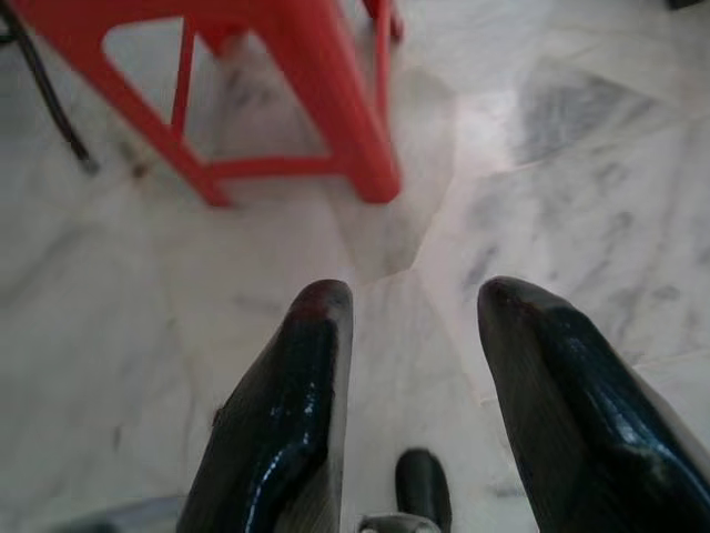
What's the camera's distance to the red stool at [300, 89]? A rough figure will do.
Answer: approximately 0.44 metres
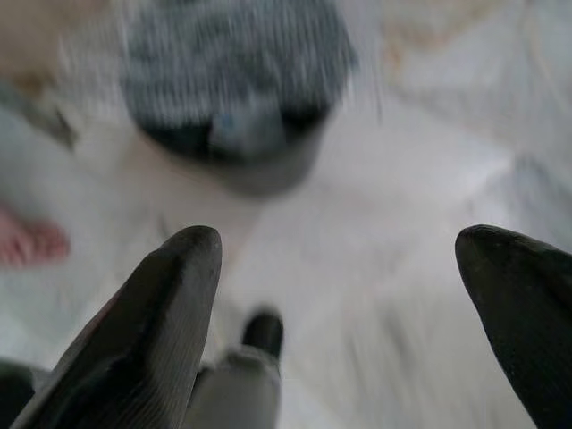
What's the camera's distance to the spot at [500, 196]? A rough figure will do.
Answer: approximately 0.69 metres
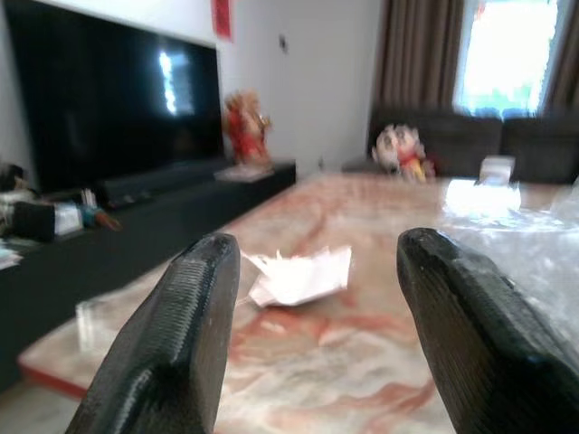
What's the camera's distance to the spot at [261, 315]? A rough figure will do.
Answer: approximately 0.35 metres
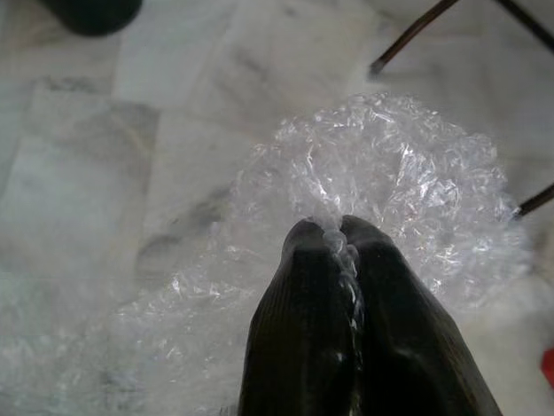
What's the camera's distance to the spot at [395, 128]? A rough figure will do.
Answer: approximately 0.12 metres
